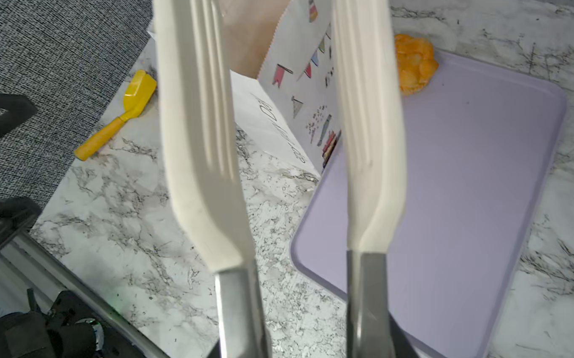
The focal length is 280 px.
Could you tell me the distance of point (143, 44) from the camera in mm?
719

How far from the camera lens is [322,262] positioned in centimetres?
41.0

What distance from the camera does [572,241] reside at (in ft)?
1.039

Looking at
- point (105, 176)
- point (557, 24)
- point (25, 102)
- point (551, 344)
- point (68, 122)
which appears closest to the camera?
point (25, 102)

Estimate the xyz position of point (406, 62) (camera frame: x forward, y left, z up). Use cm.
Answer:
(38.7, -17.4, 16.0)

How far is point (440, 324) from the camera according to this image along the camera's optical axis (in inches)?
13.51

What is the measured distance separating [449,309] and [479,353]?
5.0 cm

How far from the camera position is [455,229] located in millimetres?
358

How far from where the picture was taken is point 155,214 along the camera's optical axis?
20.71 inches

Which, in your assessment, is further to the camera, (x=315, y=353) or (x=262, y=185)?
(x=262, y=185)

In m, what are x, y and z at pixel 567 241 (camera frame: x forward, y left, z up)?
(0.318, -0.344, -0.072)

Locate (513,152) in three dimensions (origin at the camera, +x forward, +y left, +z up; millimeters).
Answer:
(354, -308, 34)

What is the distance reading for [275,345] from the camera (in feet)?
1.336

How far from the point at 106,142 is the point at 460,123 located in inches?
25.56

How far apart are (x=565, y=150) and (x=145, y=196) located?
65.7 cm

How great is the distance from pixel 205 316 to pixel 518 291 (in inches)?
16.69

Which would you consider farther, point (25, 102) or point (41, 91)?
point (41, 91)

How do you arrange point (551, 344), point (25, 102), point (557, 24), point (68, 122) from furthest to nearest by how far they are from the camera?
point (68, 122) → point (557, 24) → point (551, 344) → point (25, 102)

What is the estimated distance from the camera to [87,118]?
681 millimetres

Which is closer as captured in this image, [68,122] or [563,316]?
[563,316]

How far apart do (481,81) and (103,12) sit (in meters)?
0.743

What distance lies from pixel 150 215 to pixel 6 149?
1.039ft

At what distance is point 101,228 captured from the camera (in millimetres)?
557
